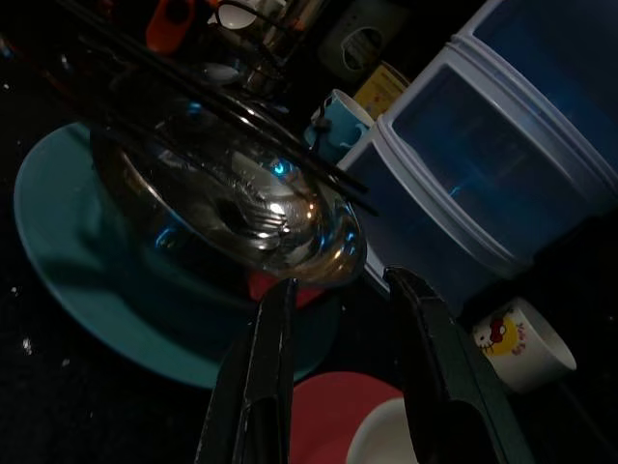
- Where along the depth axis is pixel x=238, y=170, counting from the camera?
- 264 millimetres
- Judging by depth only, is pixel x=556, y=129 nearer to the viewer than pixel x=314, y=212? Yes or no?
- No
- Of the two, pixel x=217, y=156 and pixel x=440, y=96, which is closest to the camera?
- Pixel x=217, y=156
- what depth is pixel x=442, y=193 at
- 352 millimetres
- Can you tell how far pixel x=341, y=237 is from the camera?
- 252 millimetres
